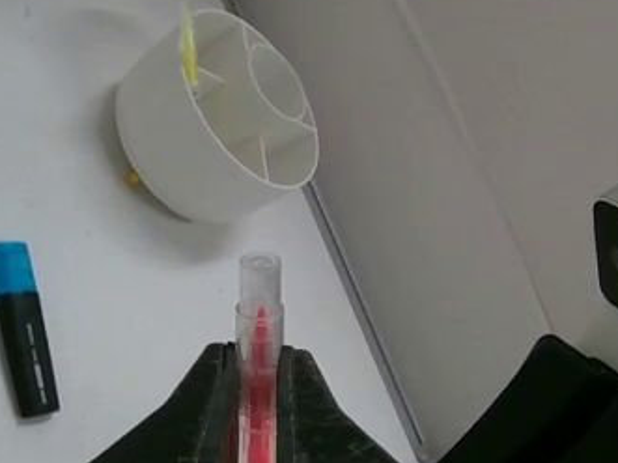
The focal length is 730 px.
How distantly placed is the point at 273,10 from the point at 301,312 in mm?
371

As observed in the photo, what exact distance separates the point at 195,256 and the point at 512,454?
41.2 cm

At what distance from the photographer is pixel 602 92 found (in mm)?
675

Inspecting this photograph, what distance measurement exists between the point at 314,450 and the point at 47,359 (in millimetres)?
371

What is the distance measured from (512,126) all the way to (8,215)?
478 mm

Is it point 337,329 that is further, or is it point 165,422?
point 337,329

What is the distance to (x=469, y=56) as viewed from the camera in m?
0.738

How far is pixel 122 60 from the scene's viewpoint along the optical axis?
0.605 meters

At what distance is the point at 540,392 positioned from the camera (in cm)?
20.7

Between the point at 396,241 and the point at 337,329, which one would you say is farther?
the point at 396,241

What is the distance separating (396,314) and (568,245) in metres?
0.194

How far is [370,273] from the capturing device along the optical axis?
2.641 ft

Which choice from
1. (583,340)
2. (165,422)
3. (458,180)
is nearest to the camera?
(165,422)

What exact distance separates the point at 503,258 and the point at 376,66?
24.2 centimetres

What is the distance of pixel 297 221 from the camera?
0.720 meters

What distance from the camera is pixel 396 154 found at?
2.574 ft

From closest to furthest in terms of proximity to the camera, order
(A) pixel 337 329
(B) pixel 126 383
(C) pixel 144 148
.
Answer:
(B) pixel 126 383, (C) pixel 144 148, (A) pixel 337 329

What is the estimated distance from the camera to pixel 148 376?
494mm

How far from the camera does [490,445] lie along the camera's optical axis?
0.204 metres

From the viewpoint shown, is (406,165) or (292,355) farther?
(406,165)

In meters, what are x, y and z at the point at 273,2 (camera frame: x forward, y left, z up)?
(0.841, 0.040, 0.257)

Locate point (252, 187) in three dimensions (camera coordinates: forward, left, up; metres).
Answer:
(0.530, 0.040, 0.031)

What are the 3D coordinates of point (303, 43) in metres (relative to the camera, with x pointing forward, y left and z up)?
(0.828, 0.007, 0.207)
